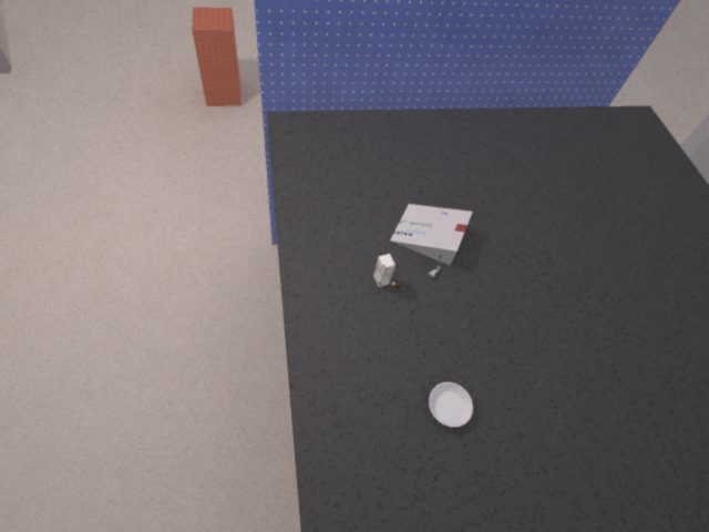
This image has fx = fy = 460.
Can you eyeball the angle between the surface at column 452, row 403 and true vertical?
About 90 deg
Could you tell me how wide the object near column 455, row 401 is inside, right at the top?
About 67mm
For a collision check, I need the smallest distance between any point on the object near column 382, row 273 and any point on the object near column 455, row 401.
About 203mm
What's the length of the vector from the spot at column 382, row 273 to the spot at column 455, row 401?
About 242mm
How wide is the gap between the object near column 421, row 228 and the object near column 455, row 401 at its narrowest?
About 238mm
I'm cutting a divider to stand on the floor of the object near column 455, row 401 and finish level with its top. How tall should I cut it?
About 13mm
